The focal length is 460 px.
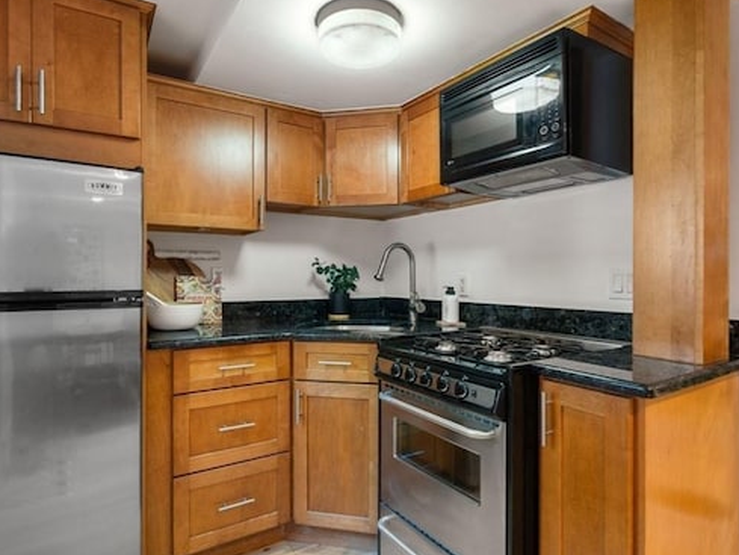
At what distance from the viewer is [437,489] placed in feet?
5.40

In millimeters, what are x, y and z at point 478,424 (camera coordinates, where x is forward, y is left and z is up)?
(1460, -345, -465)

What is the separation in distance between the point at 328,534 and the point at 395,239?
5.80ft

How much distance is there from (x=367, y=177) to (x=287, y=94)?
0.59m

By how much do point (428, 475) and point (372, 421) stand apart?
17.3 inches

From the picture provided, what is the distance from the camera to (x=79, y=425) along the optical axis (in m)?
1.53

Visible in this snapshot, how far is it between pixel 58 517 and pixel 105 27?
67.4 inches

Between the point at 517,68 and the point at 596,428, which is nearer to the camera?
the point at 596,428

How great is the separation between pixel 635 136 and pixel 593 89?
22 centimetres

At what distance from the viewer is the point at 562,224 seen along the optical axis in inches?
83.0

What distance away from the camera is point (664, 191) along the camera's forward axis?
4.82ft

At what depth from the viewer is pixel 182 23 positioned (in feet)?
6.11

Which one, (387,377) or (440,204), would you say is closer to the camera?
(387,377)

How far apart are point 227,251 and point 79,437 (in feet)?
4.25

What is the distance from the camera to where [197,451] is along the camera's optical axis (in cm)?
193

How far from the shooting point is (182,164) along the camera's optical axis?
7.12ft

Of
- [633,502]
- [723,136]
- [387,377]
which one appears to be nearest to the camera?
[633,502]

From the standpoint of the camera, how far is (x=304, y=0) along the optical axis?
155 centimetres

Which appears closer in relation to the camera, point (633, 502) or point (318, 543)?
point (633, 502)

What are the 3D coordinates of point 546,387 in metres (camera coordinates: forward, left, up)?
(1.38, -0.53, -0.33)

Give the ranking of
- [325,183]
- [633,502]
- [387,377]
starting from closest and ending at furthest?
[633,502]
[387,377]
[325,183]

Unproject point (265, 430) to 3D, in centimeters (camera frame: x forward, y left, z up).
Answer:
(209, 47, -69)

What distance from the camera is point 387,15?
155 cm
